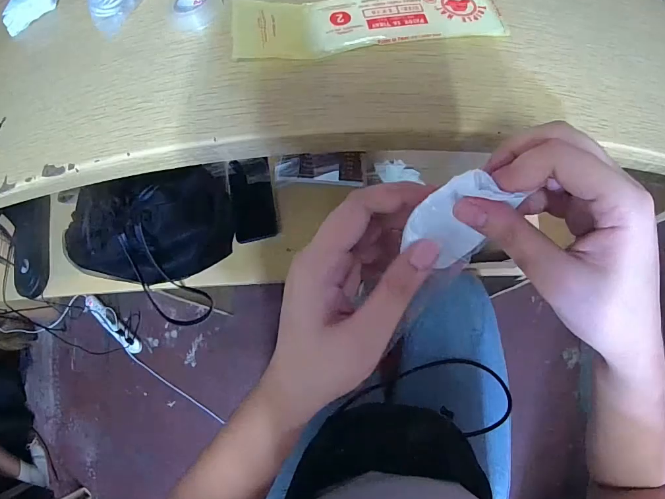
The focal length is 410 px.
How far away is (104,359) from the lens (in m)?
1.214

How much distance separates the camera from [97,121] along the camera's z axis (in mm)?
262

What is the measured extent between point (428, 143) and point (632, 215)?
5.41 inches

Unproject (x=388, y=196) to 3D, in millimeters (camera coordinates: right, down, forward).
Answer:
(28, -27, 204)

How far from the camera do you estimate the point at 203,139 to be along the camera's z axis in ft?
0.819

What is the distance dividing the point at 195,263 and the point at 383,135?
518mm

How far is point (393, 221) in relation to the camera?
8.70 inches

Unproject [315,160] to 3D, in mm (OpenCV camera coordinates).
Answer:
(-28, -149, 662)

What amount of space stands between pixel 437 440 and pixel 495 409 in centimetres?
14.2

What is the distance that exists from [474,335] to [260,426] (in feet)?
1.335

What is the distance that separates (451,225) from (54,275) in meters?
1.047

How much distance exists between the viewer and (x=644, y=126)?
0.235 meters

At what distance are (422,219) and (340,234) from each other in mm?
42

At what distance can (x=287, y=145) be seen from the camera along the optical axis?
0.253 meters

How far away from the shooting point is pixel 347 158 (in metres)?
0.667

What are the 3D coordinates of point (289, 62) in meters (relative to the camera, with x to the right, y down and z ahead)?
(-0.030, -0.128, 0.254)

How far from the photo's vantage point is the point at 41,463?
1084 millimetres

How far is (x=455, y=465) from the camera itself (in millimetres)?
372
